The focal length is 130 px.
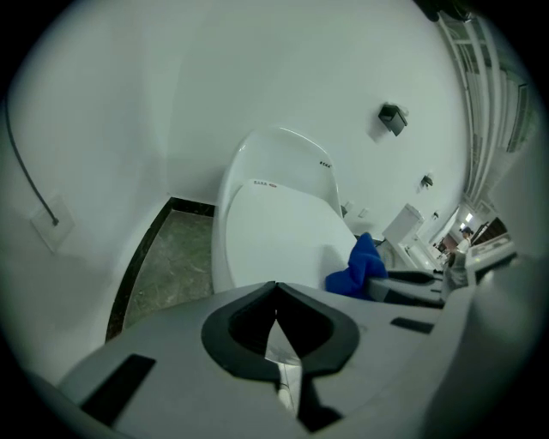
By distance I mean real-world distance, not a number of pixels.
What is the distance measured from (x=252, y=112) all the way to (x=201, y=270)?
777 mm

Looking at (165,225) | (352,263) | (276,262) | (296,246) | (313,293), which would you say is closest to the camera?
(313,293)

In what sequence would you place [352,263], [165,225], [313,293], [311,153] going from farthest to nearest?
[165,225] → [311,153] → [352,263] → [313,293]

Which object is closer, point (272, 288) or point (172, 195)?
point (272, 288)

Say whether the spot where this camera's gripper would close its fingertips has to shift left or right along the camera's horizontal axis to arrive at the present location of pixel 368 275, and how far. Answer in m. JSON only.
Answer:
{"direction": "right", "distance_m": 0.116}

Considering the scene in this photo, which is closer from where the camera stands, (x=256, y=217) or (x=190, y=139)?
(x=256, y=217)

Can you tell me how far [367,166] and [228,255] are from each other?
1.036m

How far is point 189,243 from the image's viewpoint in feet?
1.978

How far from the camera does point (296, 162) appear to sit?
408 millimetres

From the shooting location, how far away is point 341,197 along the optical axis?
0.921 meters

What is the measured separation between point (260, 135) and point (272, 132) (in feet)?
0.130

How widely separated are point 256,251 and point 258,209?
0.102 meters

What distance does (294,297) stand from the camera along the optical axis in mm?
79

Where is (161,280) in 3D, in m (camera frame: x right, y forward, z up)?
(-0.479, 0.416, -0.261)

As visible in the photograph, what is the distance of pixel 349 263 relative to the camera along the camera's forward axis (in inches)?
6.42

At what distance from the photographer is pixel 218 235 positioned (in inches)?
8.63

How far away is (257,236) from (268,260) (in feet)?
0.157

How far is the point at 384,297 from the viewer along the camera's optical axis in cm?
10.8

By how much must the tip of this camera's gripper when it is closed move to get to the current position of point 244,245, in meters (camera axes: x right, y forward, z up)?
(-0.057, 0.092, 0.011)

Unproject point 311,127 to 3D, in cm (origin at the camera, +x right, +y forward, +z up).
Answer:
(19.4, 58.1, 48.3)

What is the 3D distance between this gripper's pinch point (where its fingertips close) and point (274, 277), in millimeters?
85

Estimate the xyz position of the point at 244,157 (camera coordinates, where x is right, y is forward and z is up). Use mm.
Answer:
(-80, 325, 168)

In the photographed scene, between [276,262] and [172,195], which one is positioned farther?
[172,195]

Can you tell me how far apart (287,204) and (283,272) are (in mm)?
181

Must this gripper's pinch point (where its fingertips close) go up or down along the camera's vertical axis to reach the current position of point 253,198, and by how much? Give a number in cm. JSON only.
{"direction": "up", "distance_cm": 10.2}

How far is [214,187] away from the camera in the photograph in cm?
70.7

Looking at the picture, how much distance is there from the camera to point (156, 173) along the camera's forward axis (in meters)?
0.490
